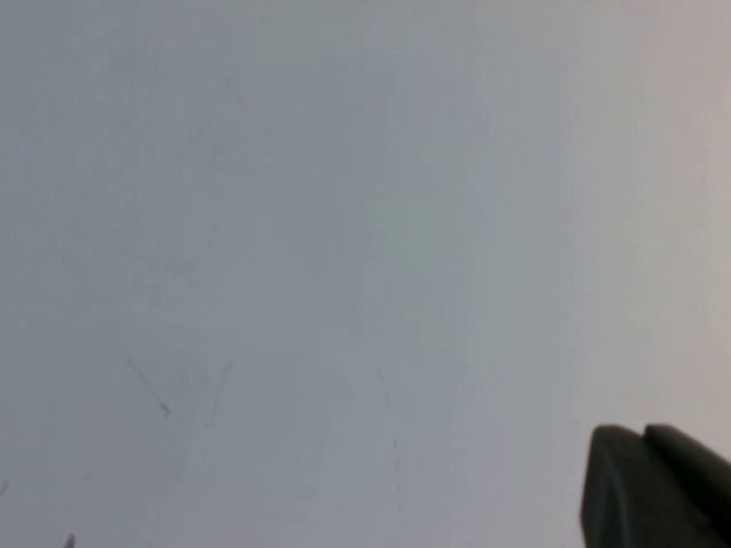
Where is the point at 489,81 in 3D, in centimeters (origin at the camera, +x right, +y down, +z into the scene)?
(10.1, -16.7, 55.8)

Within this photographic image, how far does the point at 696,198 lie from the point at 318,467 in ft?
1.295

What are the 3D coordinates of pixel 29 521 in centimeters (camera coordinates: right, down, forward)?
(-28.4, 19.7, 59.3)

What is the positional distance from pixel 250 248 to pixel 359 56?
0.174 meters

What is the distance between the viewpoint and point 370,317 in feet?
1.913

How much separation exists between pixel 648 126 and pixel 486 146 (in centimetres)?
13.5

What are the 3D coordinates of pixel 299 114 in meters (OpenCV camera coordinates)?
(-0.050, -0.138, 0.548)

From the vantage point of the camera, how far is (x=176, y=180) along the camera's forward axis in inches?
21.58

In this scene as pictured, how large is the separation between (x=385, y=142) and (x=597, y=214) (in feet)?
0.620

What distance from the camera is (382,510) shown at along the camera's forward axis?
0.616m

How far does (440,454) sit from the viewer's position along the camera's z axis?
611mm

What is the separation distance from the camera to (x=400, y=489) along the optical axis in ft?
2.012

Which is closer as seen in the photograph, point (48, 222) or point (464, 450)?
point (48, 222)

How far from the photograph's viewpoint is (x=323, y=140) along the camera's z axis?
554mm

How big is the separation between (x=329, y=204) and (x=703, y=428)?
39.3 cm

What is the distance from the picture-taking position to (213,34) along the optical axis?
0.531 meters

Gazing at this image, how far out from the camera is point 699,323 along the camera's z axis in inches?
23.92

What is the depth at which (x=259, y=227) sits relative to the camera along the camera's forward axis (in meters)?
0.561

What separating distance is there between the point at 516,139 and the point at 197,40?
0.263 metres
